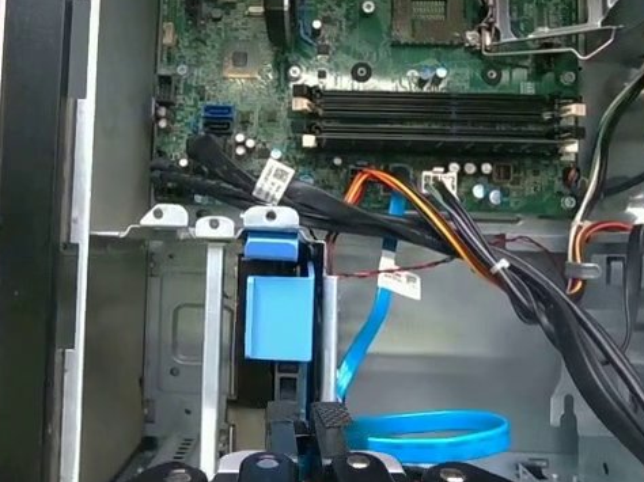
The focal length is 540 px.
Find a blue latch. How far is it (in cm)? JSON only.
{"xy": [279, 302], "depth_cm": 16.9}
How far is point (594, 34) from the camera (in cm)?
28.7
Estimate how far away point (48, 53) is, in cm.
16.0
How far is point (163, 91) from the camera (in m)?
0.310
